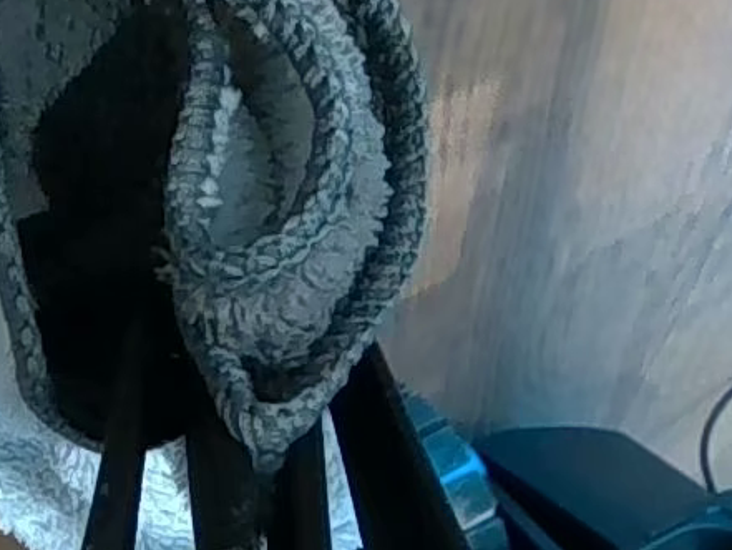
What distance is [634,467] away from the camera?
65.5cm

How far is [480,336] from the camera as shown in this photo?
2.166 ft

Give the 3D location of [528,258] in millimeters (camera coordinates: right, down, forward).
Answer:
(87, -9, 636)

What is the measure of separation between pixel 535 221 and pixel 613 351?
0.178m

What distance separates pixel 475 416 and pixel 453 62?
0.278m

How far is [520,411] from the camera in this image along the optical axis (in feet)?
2.425

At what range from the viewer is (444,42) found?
1.616 feet

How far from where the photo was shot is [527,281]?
2.135ft

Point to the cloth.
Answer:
(113,58)

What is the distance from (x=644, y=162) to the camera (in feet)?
2.109

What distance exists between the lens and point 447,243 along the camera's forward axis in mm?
587

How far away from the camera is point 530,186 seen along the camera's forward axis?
23.48 inches

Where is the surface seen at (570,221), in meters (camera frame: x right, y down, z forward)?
(0.109, -0.029, 0.637)
